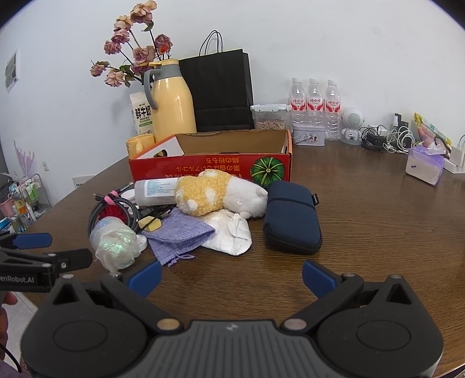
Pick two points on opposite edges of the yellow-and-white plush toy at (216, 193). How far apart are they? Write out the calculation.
True size ≈ 12.5 cm
Endpoints: (174, 191), (267, 196)
Size in pixels = √((267 − 174)² + (196 − 191)²) = 93 px
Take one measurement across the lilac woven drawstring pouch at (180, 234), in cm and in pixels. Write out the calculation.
True size ≈ 7.3 cm
Endpoints: (154, 254), (201, 220)
Size in pixels = √((201 − 154)² + (254 − 220)²) = 58 px
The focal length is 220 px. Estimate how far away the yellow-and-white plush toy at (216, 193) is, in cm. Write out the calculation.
Distance from the camera = focal length × true size / size in pixels = 220 × 12.5 / 93 = 29.6 cm
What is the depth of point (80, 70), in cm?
77.6
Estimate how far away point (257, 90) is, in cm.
71.0
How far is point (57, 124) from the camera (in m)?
0.99
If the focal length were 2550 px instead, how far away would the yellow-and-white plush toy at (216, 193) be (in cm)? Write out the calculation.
Distance from the camera = focal length × true size / size in pixels = 2550 × 12.5 / 93 = 342.7 cm
